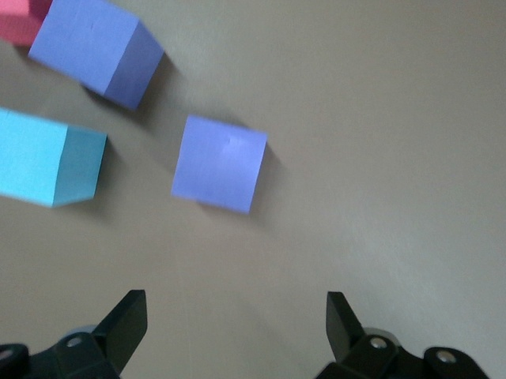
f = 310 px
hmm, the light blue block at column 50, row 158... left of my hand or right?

left

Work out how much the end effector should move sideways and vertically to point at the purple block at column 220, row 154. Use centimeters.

left 1.5 / up 8.5

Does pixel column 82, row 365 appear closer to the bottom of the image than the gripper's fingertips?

yes

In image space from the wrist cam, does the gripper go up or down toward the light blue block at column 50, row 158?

up

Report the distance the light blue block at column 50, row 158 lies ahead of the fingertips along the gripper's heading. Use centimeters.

6.4

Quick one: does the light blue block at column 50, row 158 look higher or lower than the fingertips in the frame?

higher

